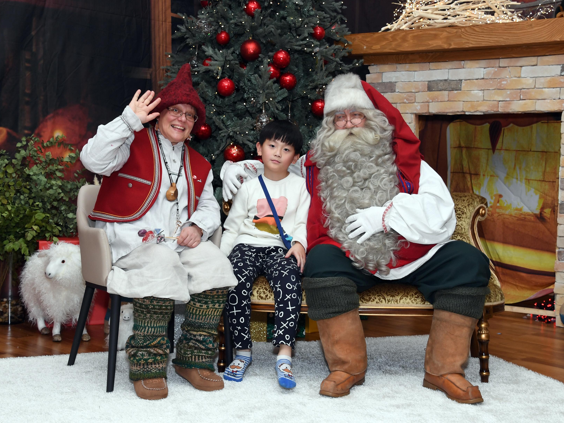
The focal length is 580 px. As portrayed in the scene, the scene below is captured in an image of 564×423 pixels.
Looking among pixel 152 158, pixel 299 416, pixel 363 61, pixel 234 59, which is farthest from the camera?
pixel 363 61

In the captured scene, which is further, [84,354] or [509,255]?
[509,255]

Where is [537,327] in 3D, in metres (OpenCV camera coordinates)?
(1.80, 0.82, 4.10)

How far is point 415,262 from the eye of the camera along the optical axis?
2763 millimetres

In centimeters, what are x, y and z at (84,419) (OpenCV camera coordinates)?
(-76, 80, 221)

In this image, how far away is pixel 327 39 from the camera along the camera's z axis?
4.45 m

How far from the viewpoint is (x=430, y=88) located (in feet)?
14.9

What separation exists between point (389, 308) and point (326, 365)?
505mm

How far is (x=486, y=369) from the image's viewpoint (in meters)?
2.79

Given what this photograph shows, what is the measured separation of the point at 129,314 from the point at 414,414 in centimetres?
164

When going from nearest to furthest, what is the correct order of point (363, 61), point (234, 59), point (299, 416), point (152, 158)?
point (299, 416)
point (152, 158)
point (234, 59)
point (363, 61)

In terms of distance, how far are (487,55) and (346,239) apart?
2334 mm

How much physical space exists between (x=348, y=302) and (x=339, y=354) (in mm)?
234

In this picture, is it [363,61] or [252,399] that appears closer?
[252,399]

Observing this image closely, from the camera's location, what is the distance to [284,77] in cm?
384

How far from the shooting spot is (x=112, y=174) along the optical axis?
2.76 metres

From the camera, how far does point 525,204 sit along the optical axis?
4.59m

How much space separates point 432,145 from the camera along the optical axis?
4.89 metres

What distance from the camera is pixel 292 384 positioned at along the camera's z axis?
257 centimetres

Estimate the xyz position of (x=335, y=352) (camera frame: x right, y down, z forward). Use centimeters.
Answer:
(24, 63, 259)

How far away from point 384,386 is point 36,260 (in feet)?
7.19

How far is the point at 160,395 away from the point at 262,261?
81cm
